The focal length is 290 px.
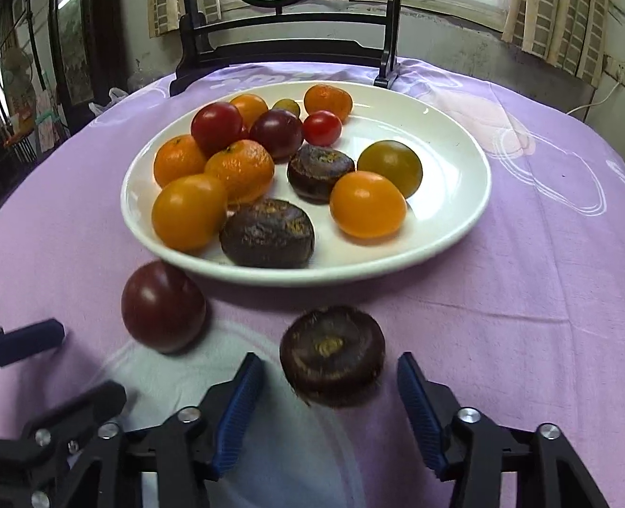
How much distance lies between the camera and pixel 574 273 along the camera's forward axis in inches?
5.56

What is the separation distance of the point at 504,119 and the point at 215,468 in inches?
16.12

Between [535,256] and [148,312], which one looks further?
[535,256]

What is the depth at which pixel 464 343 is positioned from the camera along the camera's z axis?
122 millimetres

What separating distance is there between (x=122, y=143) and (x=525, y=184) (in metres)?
0.42

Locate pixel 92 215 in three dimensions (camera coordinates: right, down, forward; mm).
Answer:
(-192, -39, 200)

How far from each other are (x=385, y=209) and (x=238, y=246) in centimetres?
7.1

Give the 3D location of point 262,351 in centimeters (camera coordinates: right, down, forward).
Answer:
(-2.3, 4.3, 12.4)

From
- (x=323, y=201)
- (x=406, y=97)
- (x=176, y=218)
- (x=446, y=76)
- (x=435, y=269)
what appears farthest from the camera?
(x=446, y=76)

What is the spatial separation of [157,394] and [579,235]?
0.30m

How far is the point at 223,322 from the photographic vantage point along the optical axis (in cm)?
13.4

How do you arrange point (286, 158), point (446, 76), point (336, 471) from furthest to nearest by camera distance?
point (446, 76), point (286, 158), point (336, 471)

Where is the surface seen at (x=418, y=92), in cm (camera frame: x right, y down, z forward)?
(13.7, -22.3, 33.4)

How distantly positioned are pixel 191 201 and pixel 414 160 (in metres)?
0.12

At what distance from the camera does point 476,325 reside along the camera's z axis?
0.419 ft

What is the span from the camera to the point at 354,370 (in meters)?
0.10

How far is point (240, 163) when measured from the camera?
0.516 ft

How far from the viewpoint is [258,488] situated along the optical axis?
86 mm

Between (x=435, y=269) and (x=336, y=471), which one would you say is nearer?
(x=336, y=471)

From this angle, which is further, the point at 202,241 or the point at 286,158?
the point at 286,158

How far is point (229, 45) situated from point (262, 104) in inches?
11.81

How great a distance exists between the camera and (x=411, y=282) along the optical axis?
0.15 meters

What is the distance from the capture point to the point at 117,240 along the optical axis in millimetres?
177
